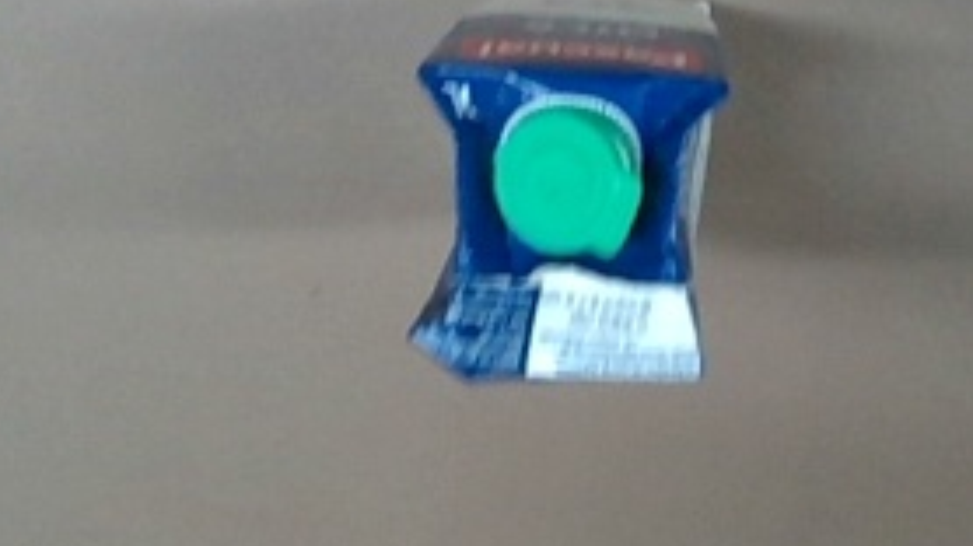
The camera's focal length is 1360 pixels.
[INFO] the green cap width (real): 3.1 centimetres.
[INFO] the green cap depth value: 29.3 centimetres.
